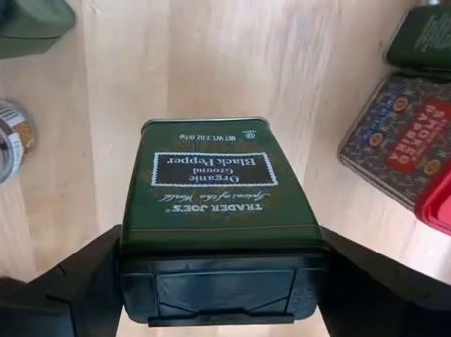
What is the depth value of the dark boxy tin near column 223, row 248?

Estimated at 3.3 in.

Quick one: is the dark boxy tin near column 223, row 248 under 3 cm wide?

No

